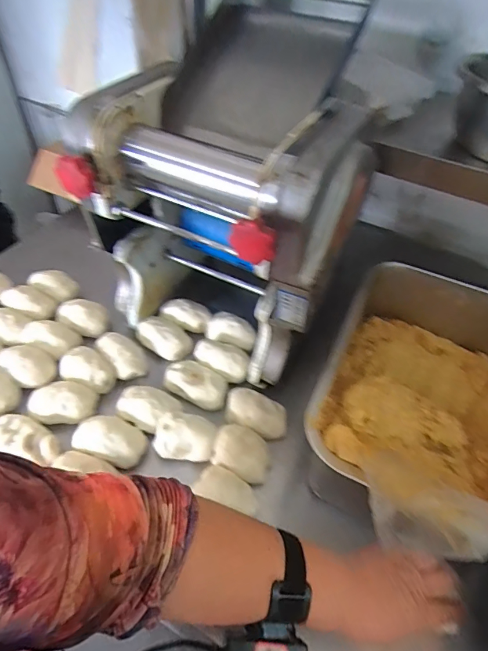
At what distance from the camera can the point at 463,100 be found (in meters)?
0.509

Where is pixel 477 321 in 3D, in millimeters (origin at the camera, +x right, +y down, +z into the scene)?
(352, -7, 604)

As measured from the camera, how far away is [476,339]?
0.626m

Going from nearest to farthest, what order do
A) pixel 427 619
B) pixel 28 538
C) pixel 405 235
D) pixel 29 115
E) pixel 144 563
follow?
1. pixel 28 538
2. pixel 144 563
3. pixel 427 619
4. pixel 405 235
5. pixel 29 115

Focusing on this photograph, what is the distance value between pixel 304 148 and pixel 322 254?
0.102m

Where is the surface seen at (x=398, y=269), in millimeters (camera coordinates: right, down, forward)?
(226, -82, 583)

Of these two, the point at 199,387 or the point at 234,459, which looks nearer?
the point at 234,459

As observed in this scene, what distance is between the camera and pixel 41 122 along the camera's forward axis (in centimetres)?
123.8

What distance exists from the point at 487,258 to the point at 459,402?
445mm

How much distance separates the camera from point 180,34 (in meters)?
0.581

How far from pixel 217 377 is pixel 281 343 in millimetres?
112

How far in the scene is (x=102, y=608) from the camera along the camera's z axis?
10.51 inches

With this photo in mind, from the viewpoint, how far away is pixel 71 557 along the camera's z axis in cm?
23.4

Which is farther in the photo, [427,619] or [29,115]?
[29,115]

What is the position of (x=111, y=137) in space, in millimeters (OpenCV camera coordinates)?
(-144, -206, 436)

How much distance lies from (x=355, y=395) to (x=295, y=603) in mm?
205

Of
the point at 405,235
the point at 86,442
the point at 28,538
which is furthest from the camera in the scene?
the point at 405,235

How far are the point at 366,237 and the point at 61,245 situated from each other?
25.02 inches

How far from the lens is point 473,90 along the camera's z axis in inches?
19.22

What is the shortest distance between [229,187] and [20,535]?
35.0cm

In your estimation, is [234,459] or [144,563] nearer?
[144,563]

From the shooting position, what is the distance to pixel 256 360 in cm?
57.3

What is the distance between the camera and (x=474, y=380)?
58.9 cm
